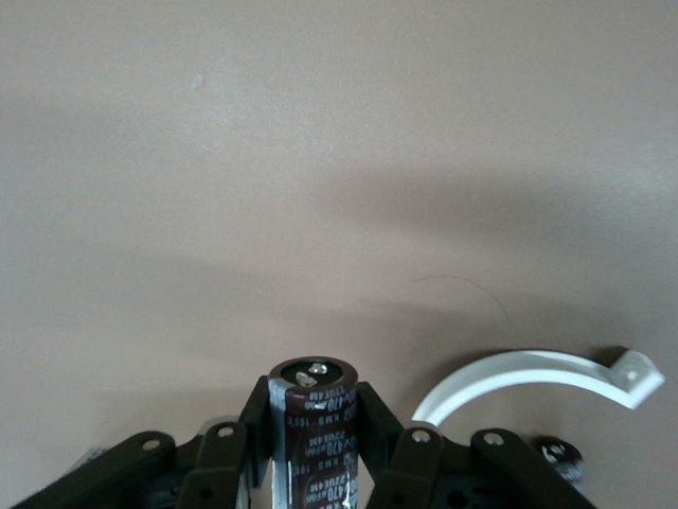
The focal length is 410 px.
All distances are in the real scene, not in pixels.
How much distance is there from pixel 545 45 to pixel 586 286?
13.6cm

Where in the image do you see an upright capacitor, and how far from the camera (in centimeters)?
(309, 429), 12.5 centimeters

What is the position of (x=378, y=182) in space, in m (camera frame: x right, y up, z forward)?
(0.021, 0.045, 0.241)

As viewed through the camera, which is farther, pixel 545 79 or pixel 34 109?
pixel 34 109

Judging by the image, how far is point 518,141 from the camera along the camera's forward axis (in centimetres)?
22.7

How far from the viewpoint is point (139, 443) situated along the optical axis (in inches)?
4.28

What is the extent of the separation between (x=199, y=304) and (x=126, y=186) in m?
0.089

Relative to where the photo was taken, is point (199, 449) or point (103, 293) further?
point (103, 293)

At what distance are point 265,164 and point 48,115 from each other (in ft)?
0.474

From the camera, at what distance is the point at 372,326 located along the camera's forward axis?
26.0cm

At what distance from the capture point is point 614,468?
26.1cm

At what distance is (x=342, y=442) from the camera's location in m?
0.130

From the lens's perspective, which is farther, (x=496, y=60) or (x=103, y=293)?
(x=103, y=293)

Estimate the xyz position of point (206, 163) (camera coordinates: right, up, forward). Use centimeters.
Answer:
(-8.4, 5.8, 25.2)

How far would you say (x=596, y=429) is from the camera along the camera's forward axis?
10.10 inches

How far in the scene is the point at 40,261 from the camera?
0.280 m

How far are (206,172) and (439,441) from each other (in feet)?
0.679

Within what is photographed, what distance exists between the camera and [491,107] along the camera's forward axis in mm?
225
